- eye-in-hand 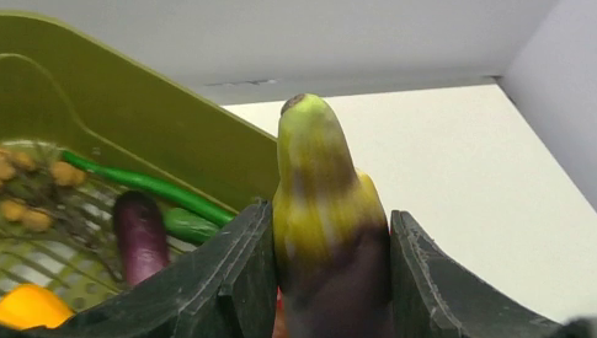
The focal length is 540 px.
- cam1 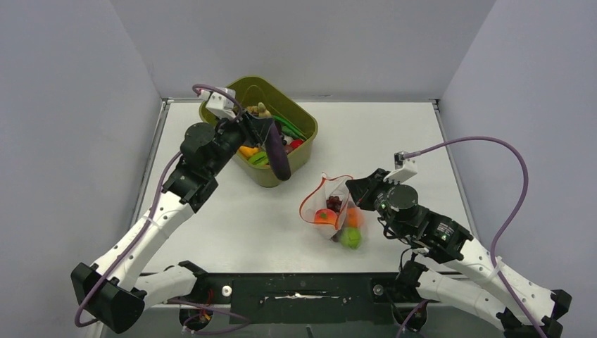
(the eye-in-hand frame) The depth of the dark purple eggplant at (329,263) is 130 millimetres.
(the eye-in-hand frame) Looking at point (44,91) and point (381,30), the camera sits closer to point (44,91).
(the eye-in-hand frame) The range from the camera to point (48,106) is 527 millimetres.
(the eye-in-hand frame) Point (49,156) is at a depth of 548 millimetres.
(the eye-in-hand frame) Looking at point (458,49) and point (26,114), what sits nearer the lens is point (26,114).
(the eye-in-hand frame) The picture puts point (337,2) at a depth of 671 millimetres.
